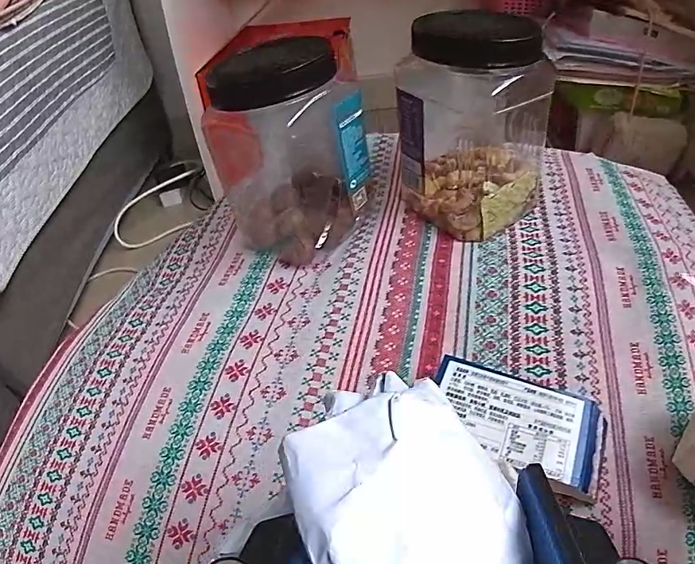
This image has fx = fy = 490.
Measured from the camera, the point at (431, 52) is 30 centimetres away.
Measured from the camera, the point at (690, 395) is 24 centimetres away.
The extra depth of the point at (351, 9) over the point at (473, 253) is 67 centimetres.
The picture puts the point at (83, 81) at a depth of 75 centimetres.
